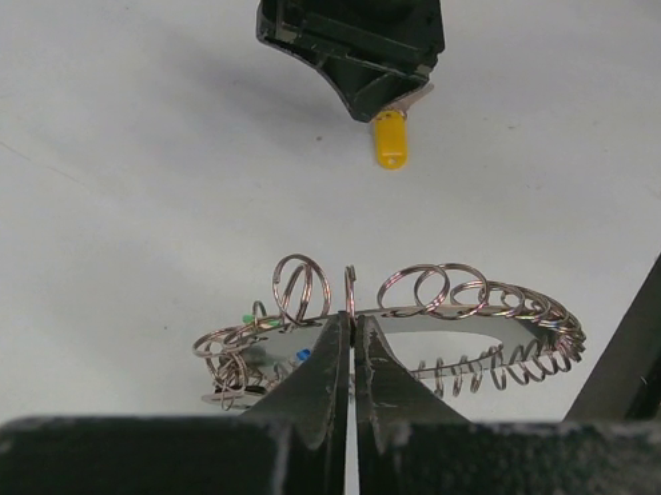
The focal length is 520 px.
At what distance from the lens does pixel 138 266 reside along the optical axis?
0.38 meters

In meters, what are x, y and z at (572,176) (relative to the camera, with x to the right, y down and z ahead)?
(0.180, -0.053, 0.380)

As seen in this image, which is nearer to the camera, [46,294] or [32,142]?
[46,294]

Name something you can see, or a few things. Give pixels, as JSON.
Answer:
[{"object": "keyring", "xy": [461, 308]}]

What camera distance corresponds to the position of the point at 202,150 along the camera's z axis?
0.41 meters

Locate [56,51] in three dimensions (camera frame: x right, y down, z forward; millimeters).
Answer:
(-235, -168, 464)

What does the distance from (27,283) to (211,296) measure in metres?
0.14

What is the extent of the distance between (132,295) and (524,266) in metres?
0.28

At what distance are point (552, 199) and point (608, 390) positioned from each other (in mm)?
138

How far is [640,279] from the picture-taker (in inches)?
13.70

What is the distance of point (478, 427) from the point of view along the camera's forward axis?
34 mm

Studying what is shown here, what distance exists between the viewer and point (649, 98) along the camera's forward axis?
0.40 meters

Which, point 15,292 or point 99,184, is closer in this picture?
point 15,292

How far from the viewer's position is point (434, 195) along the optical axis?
1.258ft

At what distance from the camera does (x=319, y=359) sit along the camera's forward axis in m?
0.11

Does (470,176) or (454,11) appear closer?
(470,176)

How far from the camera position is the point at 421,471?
0.106 feet

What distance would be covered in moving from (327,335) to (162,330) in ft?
0.87
